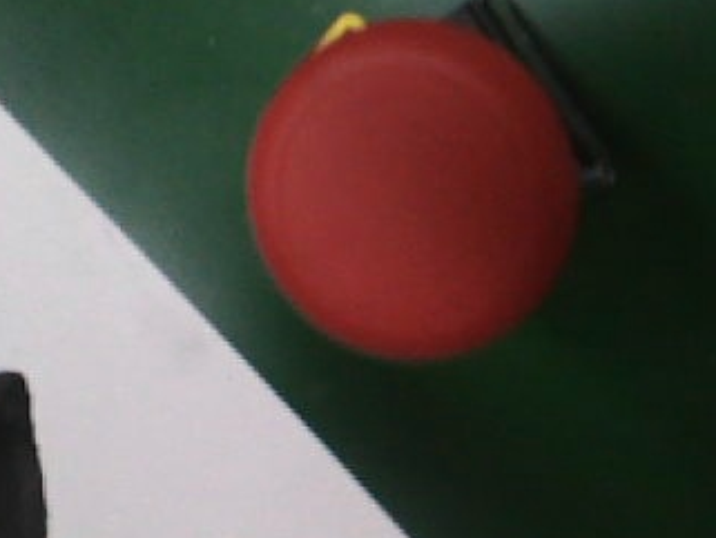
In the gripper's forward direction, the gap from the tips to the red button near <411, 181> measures 13 millimeters.
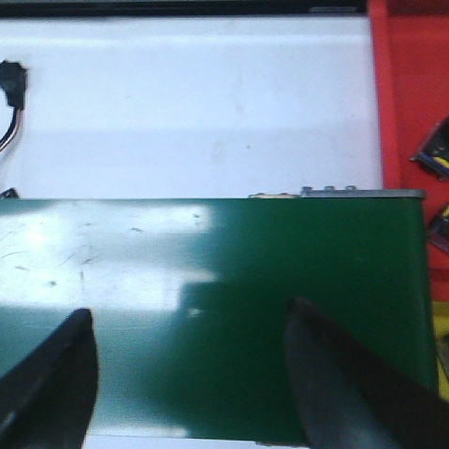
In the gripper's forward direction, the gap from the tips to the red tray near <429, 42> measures 306 millimeters.
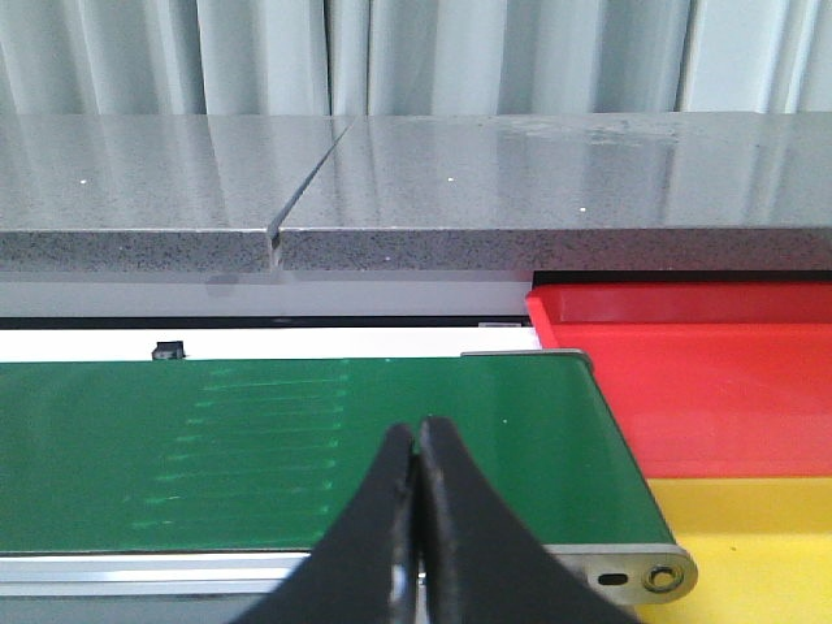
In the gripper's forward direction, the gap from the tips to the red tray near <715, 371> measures 334 millimeters.
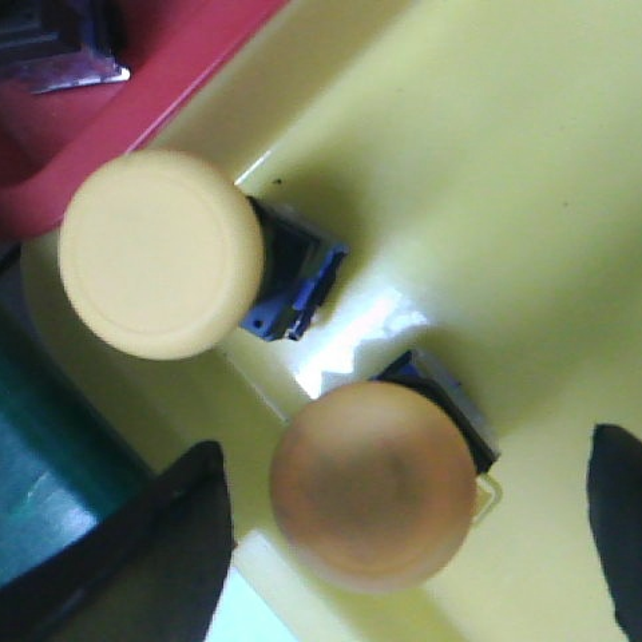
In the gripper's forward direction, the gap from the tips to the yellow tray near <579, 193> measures 83 millimeters.
